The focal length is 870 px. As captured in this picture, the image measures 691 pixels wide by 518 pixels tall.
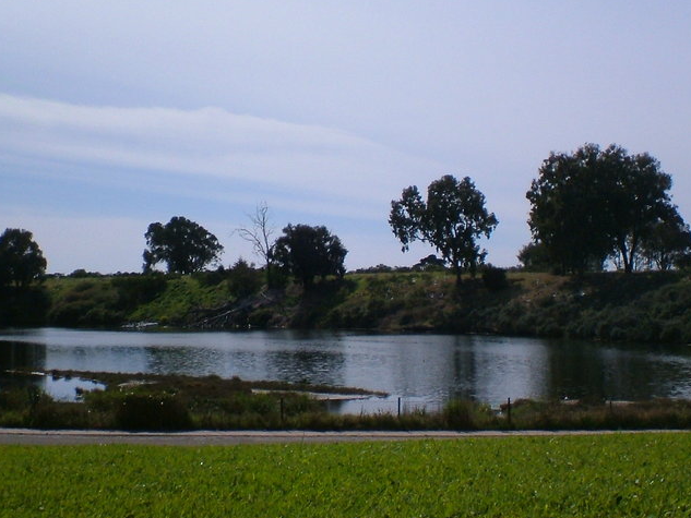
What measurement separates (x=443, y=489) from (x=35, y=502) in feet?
12.9

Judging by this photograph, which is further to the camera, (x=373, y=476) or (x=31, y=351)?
(x=31, y=351)

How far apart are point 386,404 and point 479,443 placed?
20593 millimetres

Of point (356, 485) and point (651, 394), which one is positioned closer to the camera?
point (356, 485)

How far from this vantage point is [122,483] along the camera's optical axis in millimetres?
9266

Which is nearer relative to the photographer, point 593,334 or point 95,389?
point 95,389

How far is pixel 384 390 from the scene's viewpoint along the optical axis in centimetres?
3971

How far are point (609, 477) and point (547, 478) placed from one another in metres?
0.65

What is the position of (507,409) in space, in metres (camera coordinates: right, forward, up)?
(4.76, 25.80, -4.45)

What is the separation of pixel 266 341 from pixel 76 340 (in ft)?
56.1

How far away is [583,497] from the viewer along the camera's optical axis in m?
8.31

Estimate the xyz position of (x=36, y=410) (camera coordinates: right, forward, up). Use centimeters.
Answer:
(-820, 2301, -403)

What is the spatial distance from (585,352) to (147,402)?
43.2 meters

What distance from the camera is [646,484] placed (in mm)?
8874

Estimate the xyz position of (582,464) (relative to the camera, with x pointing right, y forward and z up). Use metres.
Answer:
(2.85, 10.57, -2.48)

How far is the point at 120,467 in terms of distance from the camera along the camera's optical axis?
10.7 m

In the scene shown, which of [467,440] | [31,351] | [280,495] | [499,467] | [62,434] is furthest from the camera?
[31,351]

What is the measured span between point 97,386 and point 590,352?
3390cm

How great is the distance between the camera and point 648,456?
1111cm

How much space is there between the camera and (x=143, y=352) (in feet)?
206

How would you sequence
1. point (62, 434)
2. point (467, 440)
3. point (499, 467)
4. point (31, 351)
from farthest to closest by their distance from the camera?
1. point (31, 351)
2. point (62, 434)
3. point (467, 440)
4. point (499, 467)

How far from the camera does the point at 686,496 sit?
326 inches

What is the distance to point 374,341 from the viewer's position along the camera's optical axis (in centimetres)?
7331
